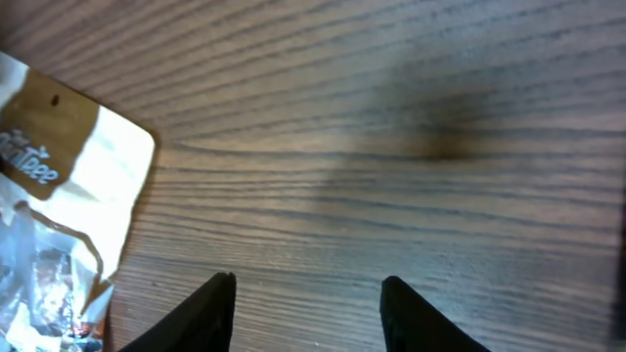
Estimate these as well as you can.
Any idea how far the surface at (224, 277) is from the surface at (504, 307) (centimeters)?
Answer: 12.1 centimeters
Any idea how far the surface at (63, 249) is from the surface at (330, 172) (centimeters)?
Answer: 19.8 centimeters
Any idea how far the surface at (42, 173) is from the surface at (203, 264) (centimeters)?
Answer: 11.8 centimeters
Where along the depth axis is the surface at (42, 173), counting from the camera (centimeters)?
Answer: 19.7 centimeters
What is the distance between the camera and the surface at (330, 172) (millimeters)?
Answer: 149 millimeters
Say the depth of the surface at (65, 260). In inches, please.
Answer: 8.6 inches
